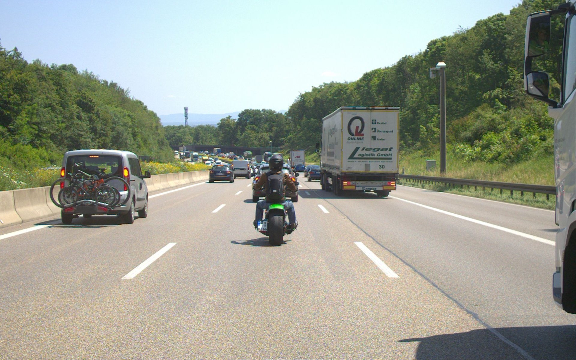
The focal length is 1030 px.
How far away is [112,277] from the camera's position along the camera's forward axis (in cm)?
1373

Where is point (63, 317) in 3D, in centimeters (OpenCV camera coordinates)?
(-221, 139, 1021)

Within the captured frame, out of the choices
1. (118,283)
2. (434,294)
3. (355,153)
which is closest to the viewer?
(434,294)

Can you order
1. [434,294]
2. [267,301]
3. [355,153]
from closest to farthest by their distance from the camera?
[267,301] → [434,294] → [355,153]

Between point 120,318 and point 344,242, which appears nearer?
point 120,318

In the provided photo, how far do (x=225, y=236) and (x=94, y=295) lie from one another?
30.8ft

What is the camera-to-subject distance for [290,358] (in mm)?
8072

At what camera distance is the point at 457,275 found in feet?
46.1

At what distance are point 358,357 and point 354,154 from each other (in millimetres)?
36001

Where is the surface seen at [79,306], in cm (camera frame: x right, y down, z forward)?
(-218, 137, 1089)

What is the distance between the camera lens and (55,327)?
962 cm

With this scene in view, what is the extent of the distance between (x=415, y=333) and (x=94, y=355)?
2.87 metres

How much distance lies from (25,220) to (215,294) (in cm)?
1418

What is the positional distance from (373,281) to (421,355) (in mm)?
5087

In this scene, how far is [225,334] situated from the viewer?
30.2ft

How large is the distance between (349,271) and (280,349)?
621 centimetres

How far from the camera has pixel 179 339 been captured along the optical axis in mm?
8945

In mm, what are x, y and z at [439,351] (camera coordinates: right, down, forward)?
(1256, 1420, 8386)

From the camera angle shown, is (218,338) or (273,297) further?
(273,297)

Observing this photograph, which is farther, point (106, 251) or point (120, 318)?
point (106, 251)

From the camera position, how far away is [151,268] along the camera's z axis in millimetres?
14816

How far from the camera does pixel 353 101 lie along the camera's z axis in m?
44.2

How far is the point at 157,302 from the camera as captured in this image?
1131 cm
